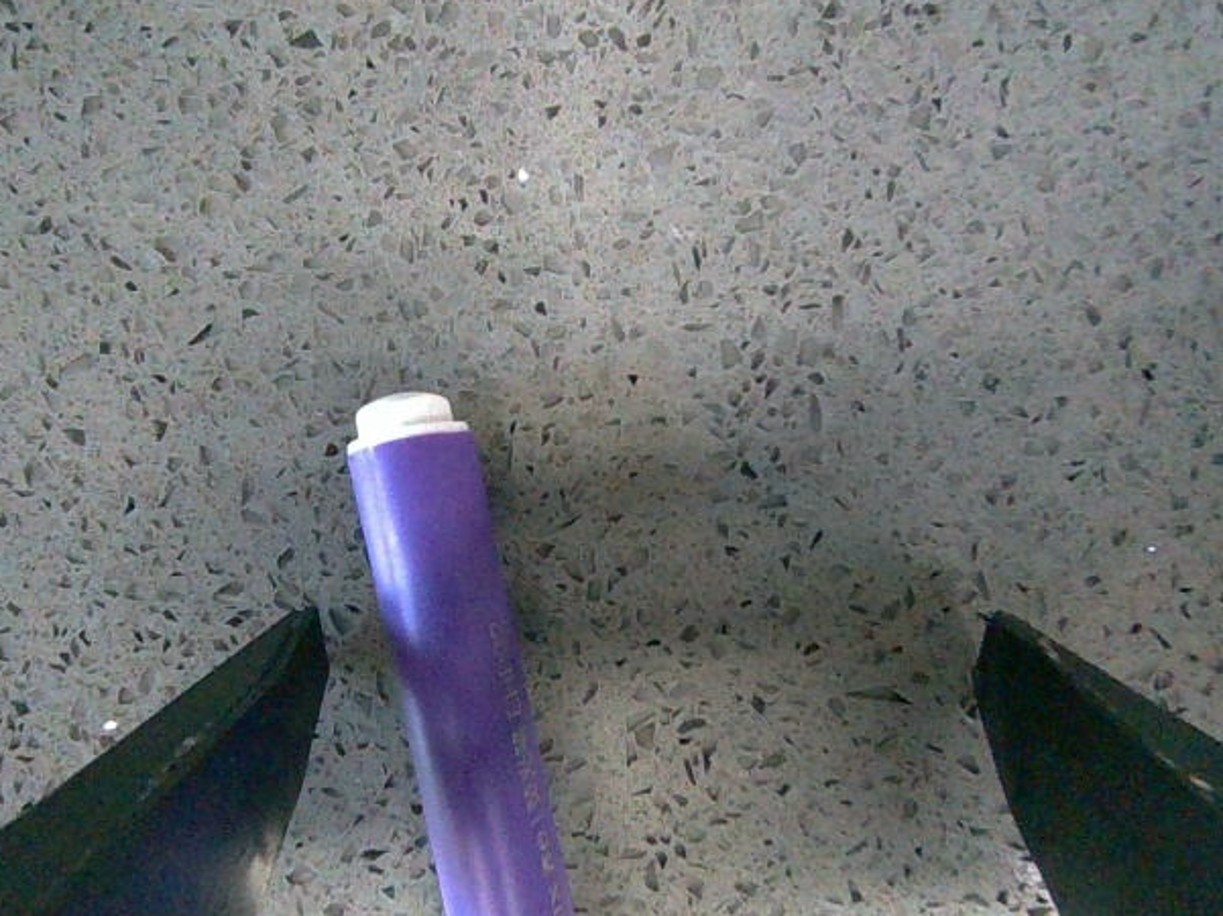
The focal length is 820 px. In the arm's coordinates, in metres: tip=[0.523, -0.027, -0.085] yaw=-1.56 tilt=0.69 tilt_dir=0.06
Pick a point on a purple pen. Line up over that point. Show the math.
Purple pen: pixel (416, 463)
Going straight down, the gripper lands at: (641, 643)
Offset right in the picture: about -0.027 m
Offset up in the picture: about 0.020 m
Picture right, in the arm's axes = (cos(yaw), sin(yaw)) = (cos(-1.56), sin(-1.56)) = (0.011, -1.000)
Picture up, in the arm's axes = (-sin(yaw), cos(yaw)) = (1.000, 0.011)
Move = offset right * picture right + offset up * picture up = -0.027 * (0.011, -1.000) + 0.020 * (1.000, 0.011) = (0.020, 0.027) m
New position = tip + move = (0.523, -0.027) + (0.020, 0.027) = (0.543, 0.000) m
Length of the move = sqrt(0.020^2 + 0.027^2) = 0.034 m
Already lined up (within 0.02 m)? 0.034 >= 0.02, so no
